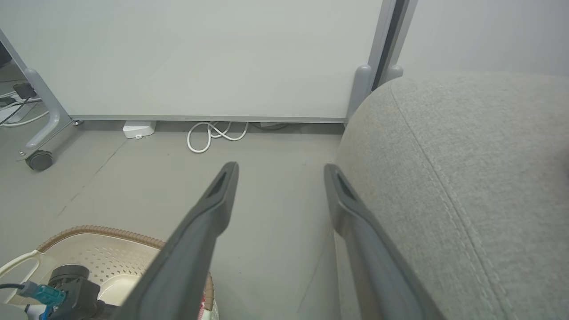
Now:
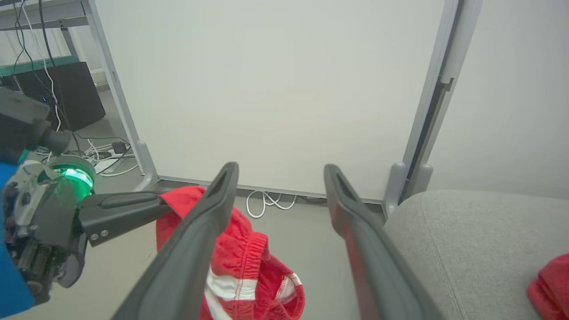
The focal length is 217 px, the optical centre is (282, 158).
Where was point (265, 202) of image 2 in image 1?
[210, 134]
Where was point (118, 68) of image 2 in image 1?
out of view
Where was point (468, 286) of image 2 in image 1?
[471, 180]
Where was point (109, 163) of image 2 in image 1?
[12, 110]
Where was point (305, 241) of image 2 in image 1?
[257, 172]
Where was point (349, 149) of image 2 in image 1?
[302, 50]
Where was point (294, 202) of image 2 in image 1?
[246, 131]
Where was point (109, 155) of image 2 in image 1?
[12, 101]
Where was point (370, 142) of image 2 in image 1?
[328, 37]
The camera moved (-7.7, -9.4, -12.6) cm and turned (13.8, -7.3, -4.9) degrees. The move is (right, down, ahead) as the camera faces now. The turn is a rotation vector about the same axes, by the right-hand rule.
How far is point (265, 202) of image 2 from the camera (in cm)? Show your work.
Same point in image 1: (210, 134)
Lens distortion: small
Without the rotation = (210, 134) rotated by (-13.8, 7.3, 4.9) degrees = (240, 182)
Shift in x = 240 - 265 = -25 px
Pixels from centre = 240 - 282 = -42 px
Depth = (focal length × move right - pixels from centre × move ahead) / shift = (217 × (-7.7) - (-42) × (-12.6)) / (-25) = (-1670.9 - 529.2) / (-25) = -2200.1 / (-25) = 88.0 cm
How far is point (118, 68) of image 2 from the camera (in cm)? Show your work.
Same point in image 1: out of view, so can't triangulate
Estimated depth ≈ 70.3 cm
